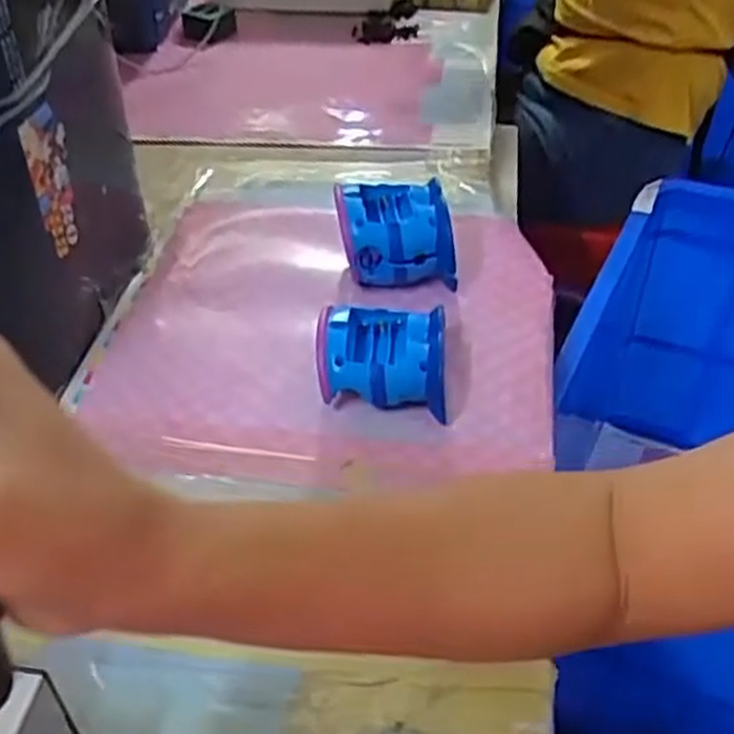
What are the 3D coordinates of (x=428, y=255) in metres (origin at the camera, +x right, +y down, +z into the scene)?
(0.046, -0.082, 0.625)

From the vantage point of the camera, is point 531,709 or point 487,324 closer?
point 531,709

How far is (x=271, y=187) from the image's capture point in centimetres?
79.1

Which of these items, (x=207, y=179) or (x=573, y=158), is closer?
(x=207, y=179)

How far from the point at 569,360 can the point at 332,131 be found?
356 mm

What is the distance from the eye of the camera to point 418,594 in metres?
0.296

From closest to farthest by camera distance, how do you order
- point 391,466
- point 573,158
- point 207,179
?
1. point 391,466
2. point 207,179
3. point 573,158

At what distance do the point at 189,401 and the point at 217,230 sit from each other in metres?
0.211

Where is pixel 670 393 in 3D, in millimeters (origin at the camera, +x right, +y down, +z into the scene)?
(385, 35, 1041)

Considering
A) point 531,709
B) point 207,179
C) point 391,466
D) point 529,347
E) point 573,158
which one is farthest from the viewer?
point 573,158

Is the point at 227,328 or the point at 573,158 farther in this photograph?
the point at 573,158

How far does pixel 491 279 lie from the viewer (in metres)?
0.664

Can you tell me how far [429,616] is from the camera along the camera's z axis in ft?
0.989

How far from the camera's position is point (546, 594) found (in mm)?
327

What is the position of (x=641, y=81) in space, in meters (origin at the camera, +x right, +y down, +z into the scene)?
(0.381, -0.394, 1.186)

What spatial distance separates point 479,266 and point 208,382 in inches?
9.75

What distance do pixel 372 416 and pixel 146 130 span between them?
1.955 ft

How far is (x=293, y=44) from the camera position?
1.086 metres

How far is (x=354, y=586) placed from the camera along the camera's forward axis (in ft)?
0.910

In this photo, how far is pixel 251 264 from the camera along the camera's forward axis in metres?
0.677

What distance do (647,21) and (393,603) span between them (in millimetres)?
1053

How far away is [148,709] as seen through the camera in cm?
38.7

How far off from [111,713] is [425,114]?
707 mm
